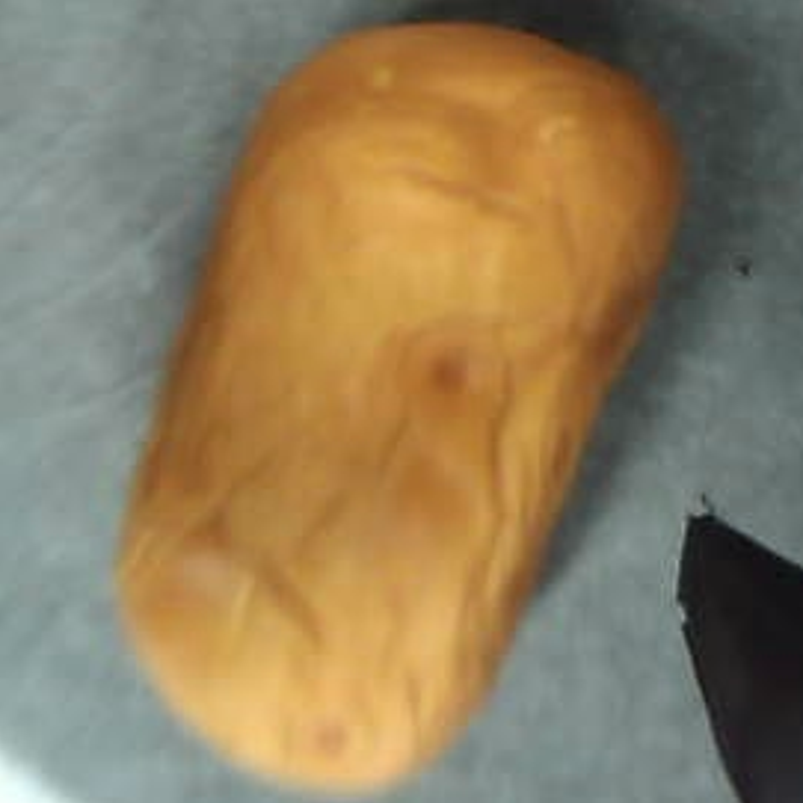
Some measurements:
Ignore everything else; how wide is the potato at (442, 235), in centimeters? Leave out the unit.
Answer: 4.3
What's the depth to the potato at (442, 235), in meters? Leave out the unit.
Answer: 0.130
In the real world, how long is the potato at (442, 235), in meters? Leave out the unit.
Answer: 0.086
